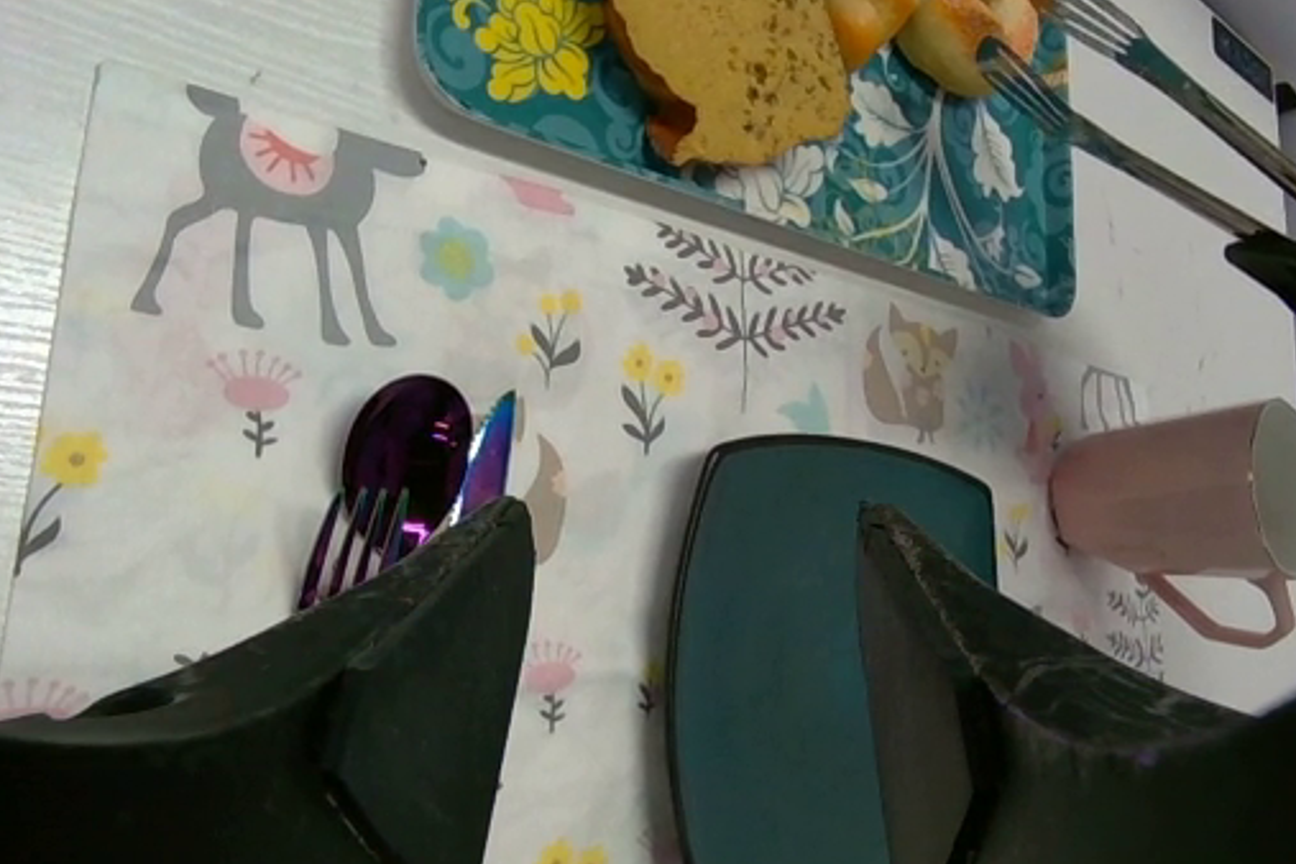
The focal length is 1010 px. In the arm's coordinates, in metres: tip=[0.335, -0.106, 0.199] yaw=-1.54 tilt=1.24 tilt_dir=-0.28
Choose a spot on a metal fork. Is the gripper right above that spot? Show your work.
Metal fork: at (374, 522)
Spot straight below the gripper: (284, 582)
Error right in the image ≈ 0.019 m
Error up in the image ≈ 0.016 m
Image right, in the arm's axes = (cos(yaw), sin(yaw)) = (cos(-1.54), sin(-1.54)) = (0.031, -1.000)
Image up, in the arm's axes = (-sin(yaw), cos(yaw)) = (1.000, 0.031)
Move = error right × image right + error up × image up = 0.019 × (0.031, -1.000) + 0.016 × (1.000, 0.031) = (0.017, -0.019) m
Goal = tip + move = (0.335, -0.106) + (0.017, -0.019) = (0.352, -0.125) m
Distance to move = √(0.017² + (-0.019)²) = 0.025 m
Lined up (within 0.02 m)? 0.025 ≥ 0.02, so no
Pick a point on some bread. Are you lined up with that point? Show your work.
Bread: at (714, 16)
Spot straight below the gripper: (284, 582)
Error right in the image ≈ 0.116 m
Error up in the image ≈ 0.209 m
Image right, in the arm's axes = (cos(yaw), sin(yaw)) = (cos(-1.54), sin(-1.54)) = (0.031, -1.000)
Image up, in the arm's axes = (-sin(yaw), cos(yaw)) = (1.000, 0.031)
Move = error right × image right + error up × image up = 0.116 × (0.031, -1.000) + 0.209 × (1.000, 0.031) = (0.213, -0.110) m
Goal = tip + move = (0.335, -0.106) + (0.213, -0.110) = (0.548, -0.216) m
Distance to move = √(0.213² + (-0.110)²) = 0.240 m
Lined up (within 0.02 m)? 0.240 ≥ 0.02, so no
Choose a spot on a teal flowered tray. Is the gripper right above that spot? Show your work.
Teal flowered tray: at (936, 185)
Spot straight below the gripper: (284, 582)
Error right in the image ≈ 0.285 m
Error up in the image ≈ 0.206 m
Image right, in the arm's axes = (cos(yaw), sin(yaw)) = (cos(-1.54), sin(-1.54)) = (0.031, -1.000)
Image up, in the arm's axes = (-sin(yaw), cos(yaw)) = (1.000, 0.031)
Move = error right × image right + error up × image up = 0.285 × (0.031, -1.000) + 0.206 × (1.000, 0.031) = (0.215, -0.279) m
Goal = tip + move = (0.335, -0.106) + (0.215, -0.279) = (0.550, -0.385) m
Distance to move = √(0.215² + (-0.279)²) = 0.352 m
Lined up (within 0.02 m)? 0.352 ≥ 0.02, so no
